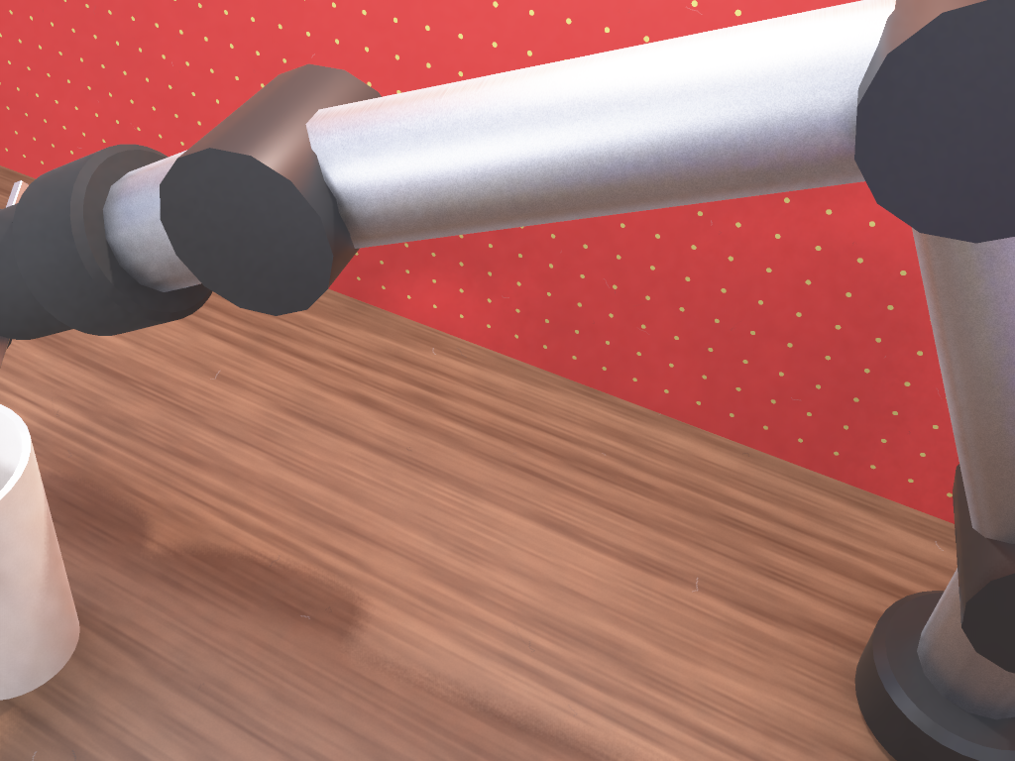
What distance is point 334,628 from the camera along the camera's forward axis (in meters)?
0.427

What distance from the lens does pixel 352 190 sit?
290 millimetres

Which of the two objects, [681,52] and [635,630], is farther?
[635,630]

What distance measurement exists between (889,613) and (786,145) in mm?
243

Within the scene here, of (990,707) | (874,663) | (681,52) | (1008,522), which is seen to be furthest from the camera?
(874,663)

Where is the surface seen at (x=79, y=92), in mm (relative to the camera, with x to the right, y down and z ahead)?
(-287, -193, 632)

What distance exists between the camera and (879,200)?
0.237 m

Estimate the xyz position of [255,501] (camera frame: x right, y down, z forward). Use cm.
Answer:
(-12.9, 6.2, 48.2)

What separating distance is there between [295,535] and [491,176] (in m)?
0.256

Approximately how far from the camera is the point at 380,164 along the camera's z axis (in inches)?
11.17

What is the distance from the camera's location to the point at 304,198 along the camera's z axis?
0.282 m

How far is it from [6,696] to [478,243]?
31.8cm

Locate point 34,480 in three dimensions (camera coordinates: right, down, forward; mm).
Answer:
(-178, 37, 353)

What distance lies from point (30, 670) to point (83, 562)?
2.70 inches

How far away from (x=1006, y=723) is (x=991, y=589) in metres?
0.091

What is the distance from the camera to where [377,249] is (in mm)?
578

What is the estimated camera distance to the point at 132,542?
46.0cm

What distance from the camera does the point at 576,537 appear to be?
1.544ft

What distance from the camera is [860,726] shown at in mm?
398

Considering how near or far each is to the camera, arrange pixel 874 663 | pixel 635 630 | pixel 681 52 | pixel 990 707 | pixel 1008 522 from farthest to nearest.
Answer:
1. pixel 635 630
2. pixel 874 663
3. pixel 990 707
4. pixel 1008 522
5. pixel 681 52

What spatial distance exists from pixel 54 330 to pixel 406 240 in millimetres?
178

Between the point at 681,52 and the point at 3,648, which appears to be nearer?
the point at 681,52

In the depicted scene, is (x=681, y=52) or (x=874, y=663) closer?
(x=681, y=52)
